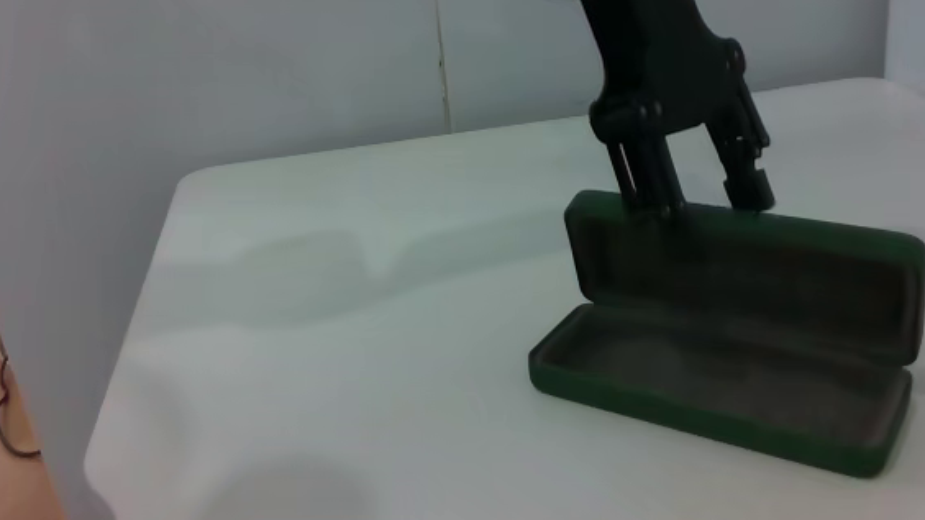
### Determine the length of the lid at [837, 291].
around 6.4 inches

